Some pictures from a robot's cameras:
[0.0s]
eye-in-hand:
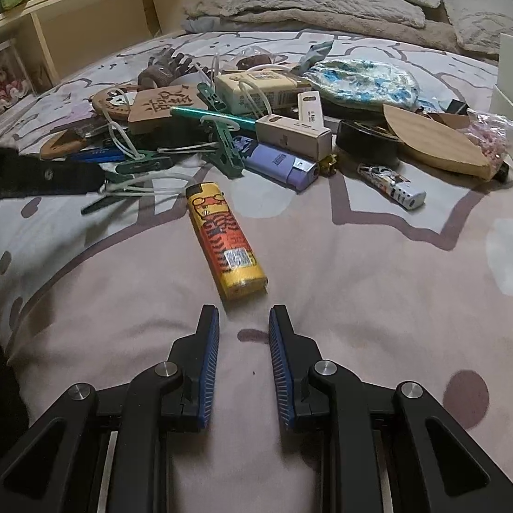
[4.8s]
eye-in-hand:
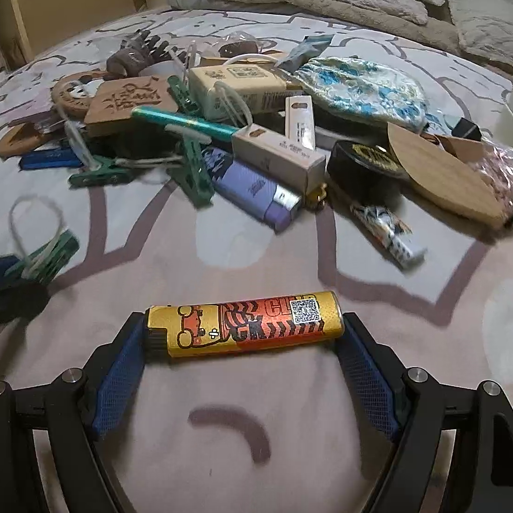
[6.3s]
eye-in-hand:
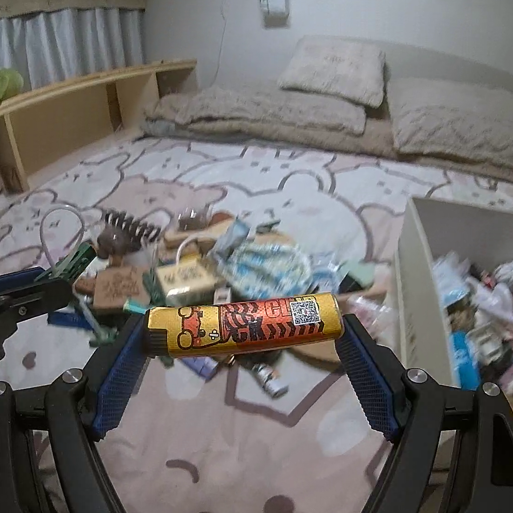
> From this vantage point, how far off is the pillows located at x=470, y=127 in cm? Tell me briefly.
About 65.0 centimeters.
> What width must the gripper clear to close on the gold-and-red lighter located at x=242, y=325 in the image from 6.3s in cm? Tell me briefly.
Probably around 1.9 centimeters.
